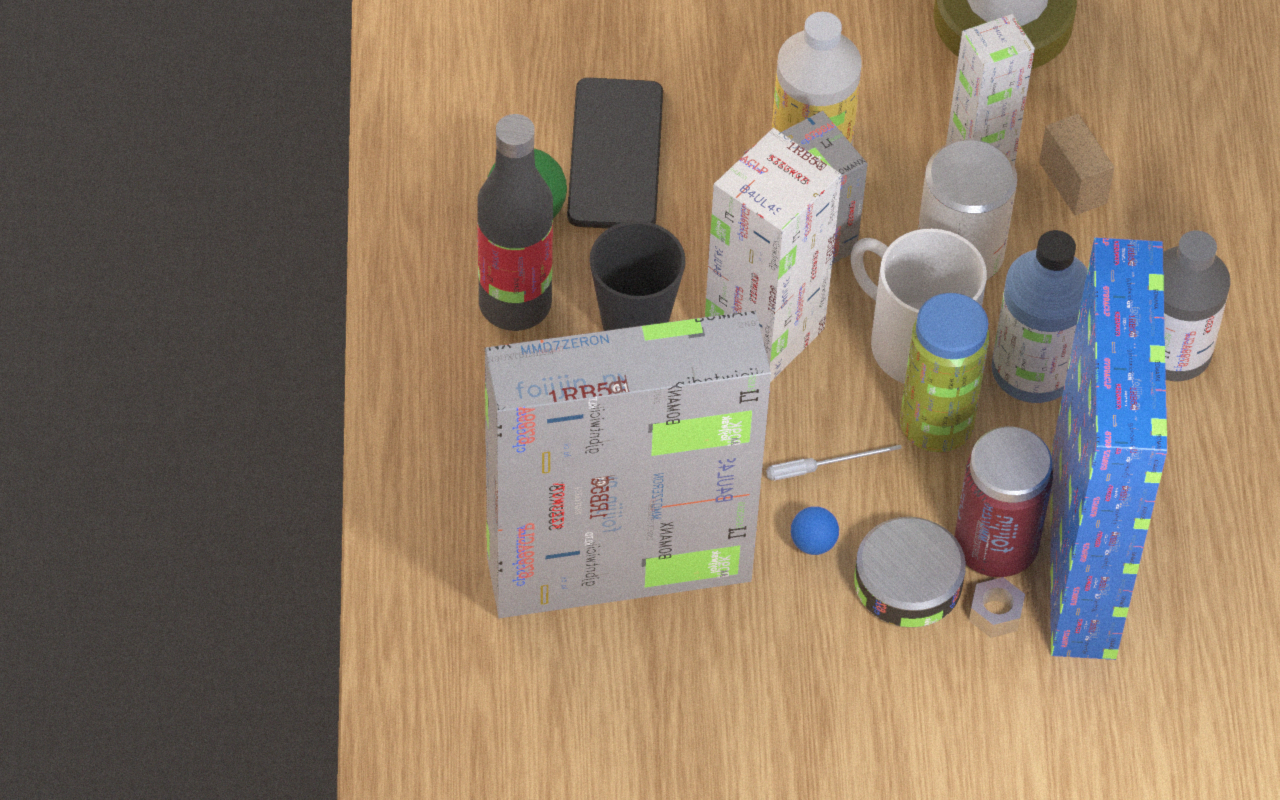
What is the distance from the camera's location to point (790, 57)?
3.353 metres

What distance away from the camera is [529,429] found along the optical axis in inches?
117.01

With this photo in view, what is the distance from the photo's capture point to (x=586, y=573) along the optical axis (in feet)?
10.355

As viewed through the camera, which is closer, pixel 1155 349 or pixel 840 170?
pixel 1155 349

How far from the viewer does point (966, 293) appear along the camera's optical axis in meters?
3.320

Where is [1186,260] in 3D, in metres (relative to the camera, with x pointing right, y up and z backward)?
(0.430, 0.110, -3.223)

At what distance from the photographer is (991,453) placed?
123.47 inches

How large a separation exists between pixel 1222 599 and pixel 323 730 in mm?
1116

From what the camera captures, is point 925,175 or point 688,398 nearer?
point 688,398

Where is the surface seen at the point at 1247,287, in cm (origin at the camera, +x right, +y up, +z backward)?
(50.1, 9.3, -338.2)

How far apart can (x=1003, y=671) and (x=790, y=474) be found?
23.7 cm

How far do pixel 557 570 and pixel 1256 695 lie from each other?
0.549 m

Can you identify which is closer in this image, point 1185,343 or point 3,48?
point 1185,343

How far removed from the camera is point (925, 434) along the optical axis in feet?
10.699

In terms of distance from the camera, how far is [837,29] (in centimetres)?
332.7

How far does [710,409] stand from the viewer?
299.4 centimetres

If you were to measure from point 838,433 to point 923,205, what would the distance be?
201 mm
